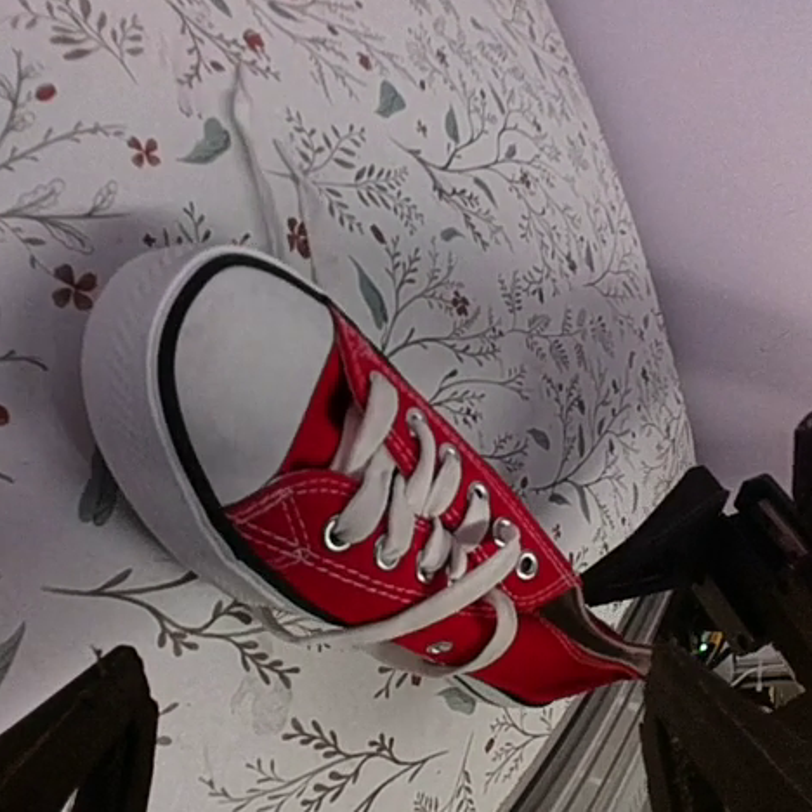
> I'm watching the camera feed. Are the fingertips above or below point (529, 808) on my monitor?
above
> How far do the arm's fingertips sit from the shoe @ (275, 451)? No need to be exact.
6cm
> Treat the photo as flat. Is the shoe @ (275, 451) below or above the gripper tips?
above
